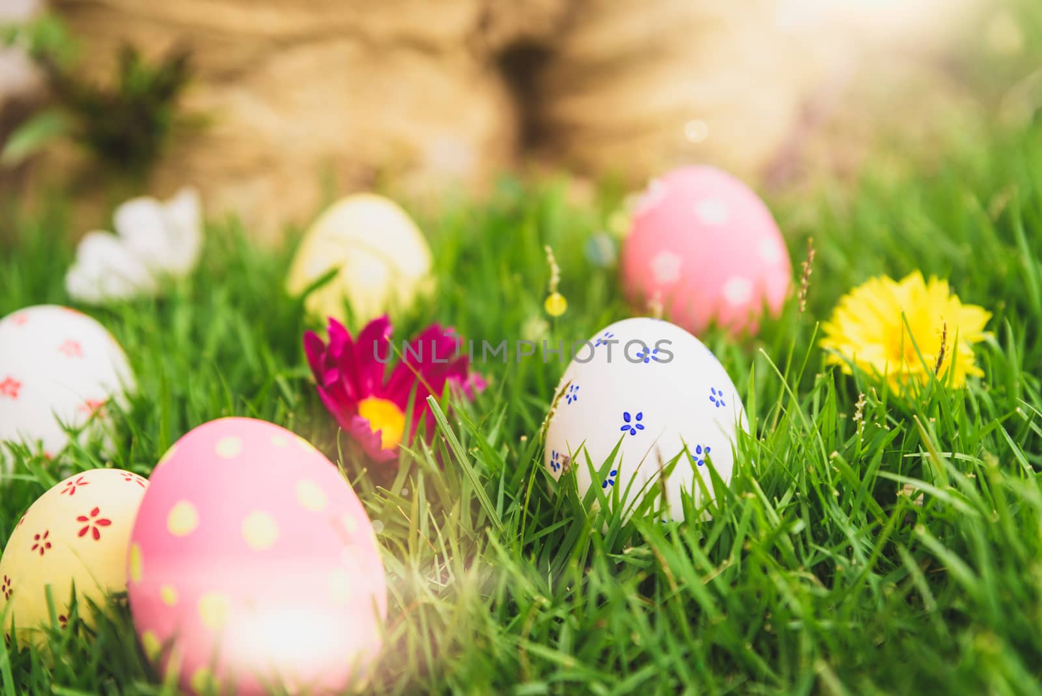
Tell me which of the white flower seen at <139, 249> and the magenta flower seen at <381, 393> sits nearer to the lens.
=> the magenta flower
Tell me how much more distant the point at <364, 296> is than the point at <635, 419>.
=> approx. 85 mm
How far away from the viewer does the pink egg with white polka dots seen at <706, 252> sit?
=> approx. 316 mm
